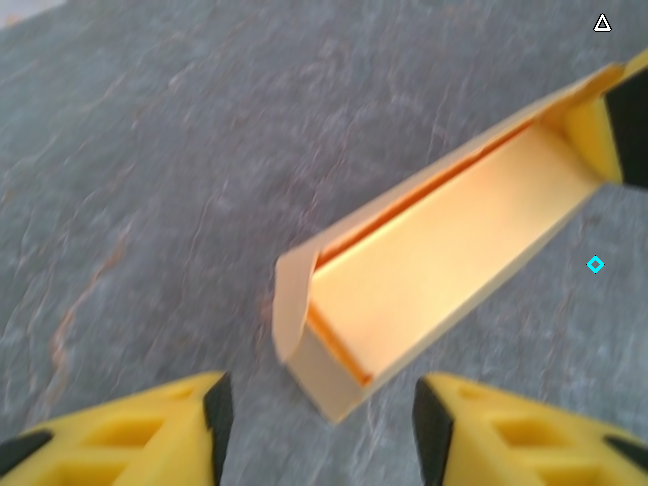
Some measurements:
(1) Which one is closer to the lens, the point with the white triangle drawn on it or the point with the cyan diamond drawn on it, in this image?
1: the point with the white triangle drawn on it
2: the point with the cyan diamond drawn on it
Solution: 2: the point with the cyan diamond drawn on it
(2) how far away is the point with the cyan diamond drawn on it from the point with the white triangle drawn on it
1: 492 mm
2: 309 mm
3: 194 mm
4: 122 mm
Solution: 2: 309 mm
